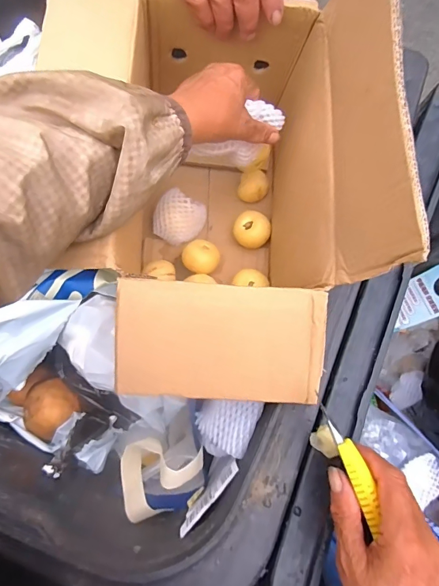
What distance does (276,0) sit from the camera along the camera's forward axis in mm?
366

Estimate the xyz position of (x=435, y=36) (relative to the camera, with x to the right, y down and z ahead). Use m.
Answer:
(0.711, -0.848, 1.306)

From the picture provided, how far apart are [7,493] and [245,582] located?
0.679 feet

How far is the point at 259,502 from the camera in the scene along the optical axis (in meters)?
0.334

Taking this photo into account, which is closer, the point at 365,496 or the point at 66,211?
the point at 66,211

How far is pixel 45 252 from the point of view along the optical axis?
0.252m

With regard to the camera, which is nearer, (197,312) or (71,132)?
(71,132)

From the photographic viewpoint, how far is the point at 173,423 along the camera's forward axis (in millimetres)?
554

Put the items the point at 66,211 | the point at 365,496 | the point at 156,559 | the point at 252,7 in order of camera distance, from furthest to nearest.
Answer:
the point at 252,7 > the point at 156,559 > the point at 365,496 > the point at 66,211

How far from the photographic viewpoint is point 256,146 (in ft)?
1.375

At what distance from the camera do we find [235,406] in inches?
14.87

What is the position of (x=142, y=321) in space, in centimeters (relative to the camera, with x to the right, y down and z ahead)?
(-6.2, 2.3, 31.7)

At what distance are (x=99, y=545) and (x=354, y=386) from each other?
0.254m

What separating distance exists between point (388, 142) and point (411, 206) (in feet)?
0.170

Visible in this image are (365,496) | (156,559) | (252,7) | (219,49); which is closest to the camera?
(365,496)

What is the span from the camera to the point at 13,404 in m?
0.571

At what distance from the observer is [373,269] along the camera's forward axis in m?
0.295

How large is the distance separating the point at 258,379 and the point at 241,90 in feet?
0.831

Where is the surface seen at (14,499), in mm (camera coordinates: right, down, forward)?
(-173, 173, 332)

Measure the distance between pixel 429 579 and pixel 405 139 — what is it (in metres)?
0.274

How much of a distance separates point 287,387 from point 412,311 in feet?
1.506

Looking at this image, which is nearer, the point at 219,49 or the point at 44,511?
the point at 44,511

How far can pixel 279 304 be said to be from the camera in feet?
1.083
